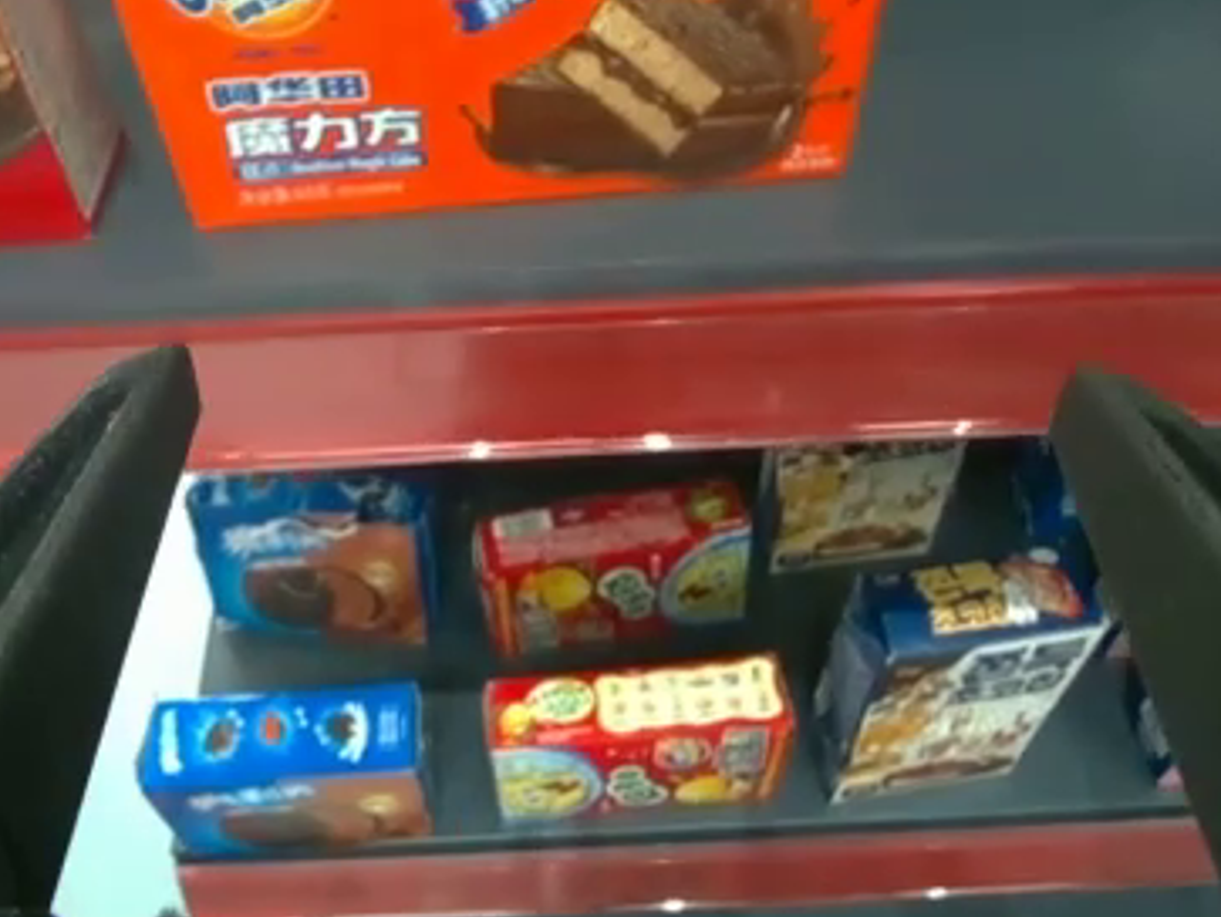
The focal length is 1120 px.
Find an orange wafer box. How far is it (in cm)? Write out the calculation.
Pixel: (450, 18)
Edges: (126, 30), (871, 30)
Size in the image = 871 - 126 = 745 px
Physical size ~ 17.1 cm
Distance from the camera = focal length * physical size / size in the image = 1120 * 17.1 / 745 = 25.7 cm
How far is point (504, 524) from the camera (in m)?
0.657
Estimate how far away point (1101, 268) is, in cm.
28.3
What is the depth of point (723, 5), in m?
0.254
